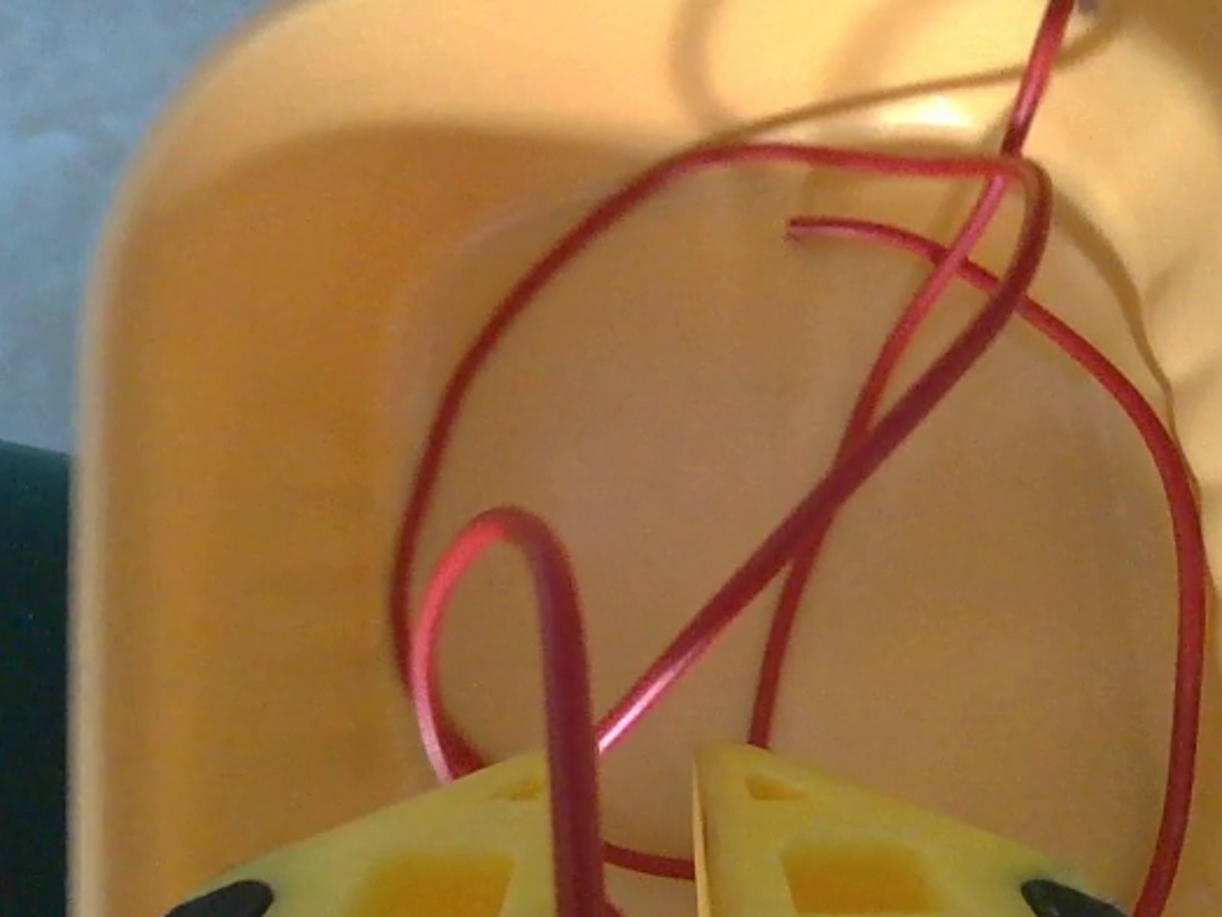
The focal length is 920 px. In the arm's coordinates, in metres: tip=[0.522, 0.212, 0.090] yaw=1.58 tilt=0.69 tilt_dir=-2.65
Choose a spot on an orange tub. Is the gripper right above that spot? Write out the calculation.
Orange tub: pixel (199, 383)
Where the gripper would land: (791, 699)
Offset right in the picture ≈ -0.083 m
Offset up in the picture ≈ 0.053 m
Picture right, in the arm's axes = (cos(yaw), sin(yaw)) = (cos(1.58), sin(1.58)) = (-0.009, 1.000)
Picture up, in the arm's axes = (-sin(yaw), cos(yaw)) = (-1.000, -0.009)
Move = offset right * picture right + offset up * picture up = -0.083 * (-0.009, 1.000) + 0.053 * (-1.000, -0.009) = (-0.052, -0.083) m
Goal = tip + move = (0.522, 0.212) + (-0.052, -0.083) = (0.470, 0.129) m
Distance to move = sqrt((-0.052)^2 + (-0.083)^2) = 0.098 m
Lined up (within 0.02 m)? 0.098 >= 0.02, so no
